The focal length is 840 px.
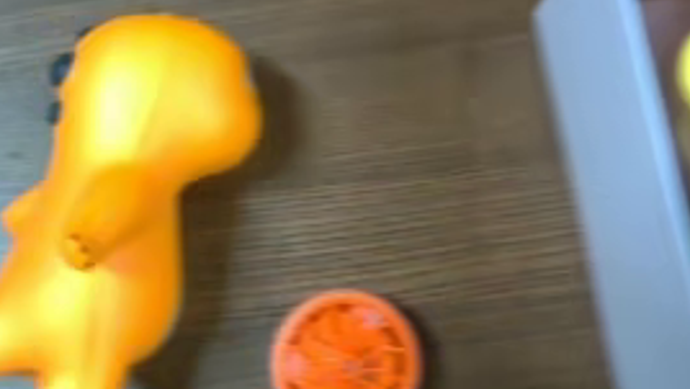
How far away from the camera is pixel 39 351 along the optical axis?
26.2 cm

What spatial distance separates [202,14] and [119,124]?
8.8 centimetres

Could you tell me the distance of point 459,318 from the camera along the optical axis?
0.324m

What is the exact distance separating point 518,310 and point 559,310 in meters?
0.016

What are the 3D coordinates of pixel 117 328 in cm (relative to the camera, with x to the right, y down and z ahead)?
(-7.1, 4.2, 26.6)

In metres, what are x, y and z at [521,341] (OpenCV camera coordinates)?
(0.068, 0.056, 0.323)

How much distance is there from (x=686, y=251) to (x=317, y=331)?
0.419ft

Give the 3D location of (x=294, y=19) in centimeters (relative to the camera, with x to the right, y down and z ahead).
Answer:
(-2.0, -7.2, 34.3)

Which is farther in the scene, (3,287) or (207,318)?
(207,318)

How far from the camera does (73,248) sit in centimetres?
24.0

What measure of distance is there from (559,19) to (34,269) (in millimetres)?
206

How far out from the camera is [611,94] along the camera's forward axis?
0.271m

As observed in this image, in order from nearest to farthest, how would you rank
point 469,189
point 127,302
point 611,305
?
point 127,302
point 611,305
point 469,189

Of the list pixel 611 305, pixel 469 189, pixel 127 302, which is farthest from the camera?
pixel 469 189

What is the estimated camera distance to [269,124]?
335mm

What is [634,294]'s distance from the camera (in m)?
0.282

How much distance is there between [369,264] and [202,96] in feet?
0.310

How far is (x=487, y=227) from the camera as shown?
33.0cm

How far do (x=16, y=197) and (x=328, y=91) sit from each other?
0.128 meters

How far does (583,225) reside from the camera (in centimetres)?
33.0

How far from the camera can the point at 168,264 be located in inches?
11.11

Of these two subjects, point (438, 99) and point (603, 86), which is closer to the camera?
point (603, 86)
